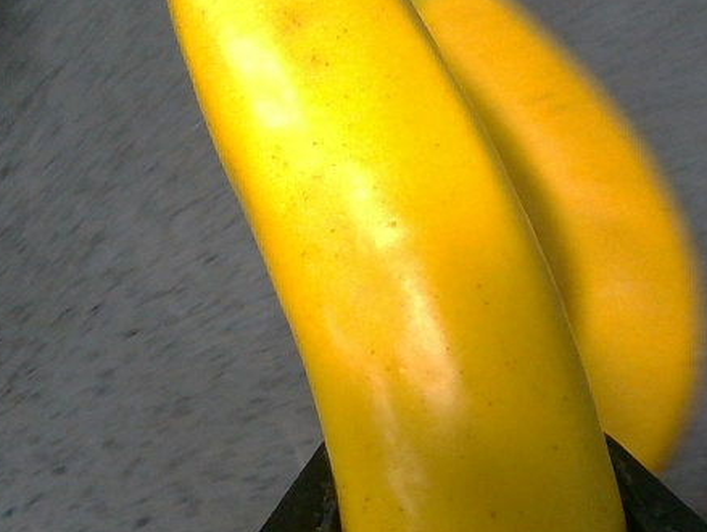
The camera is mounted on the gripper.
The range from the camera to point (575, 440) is 67 millimeters.
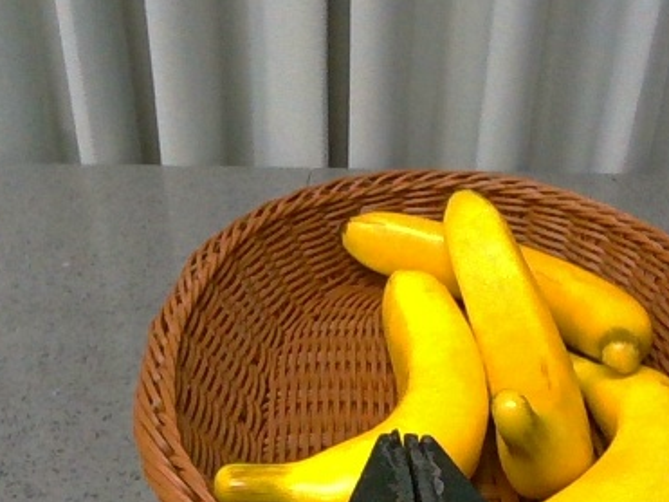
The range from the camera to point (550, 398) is 275 millimeters.
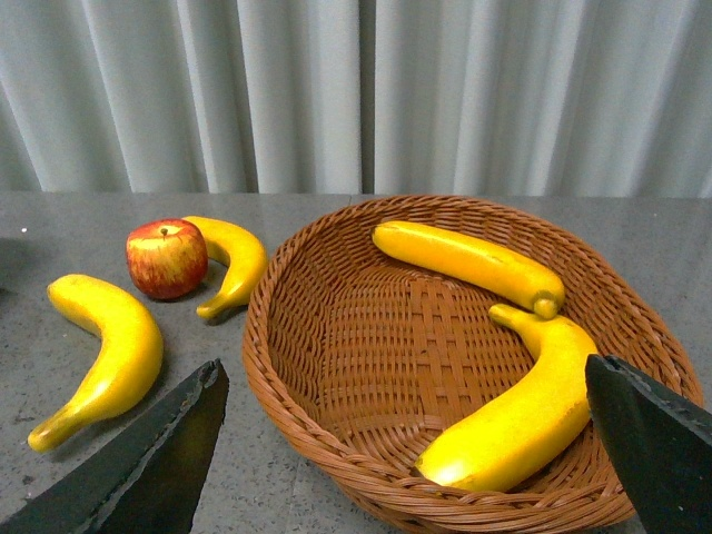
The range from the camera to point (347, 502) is 236 millimeters.
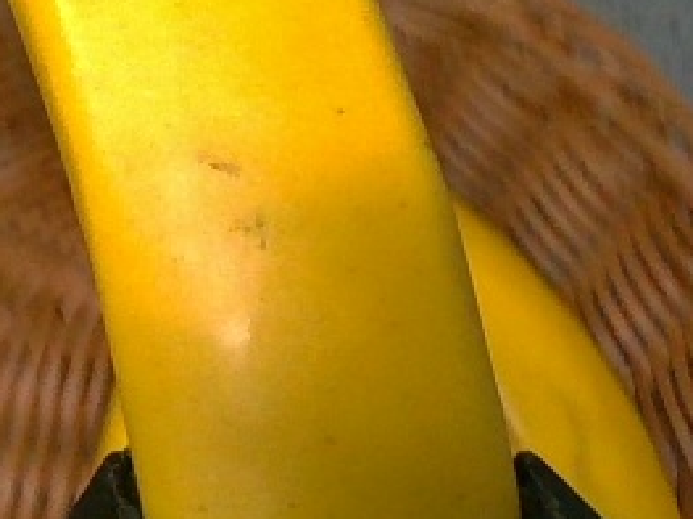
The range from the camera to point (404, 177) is 87 millimeters.
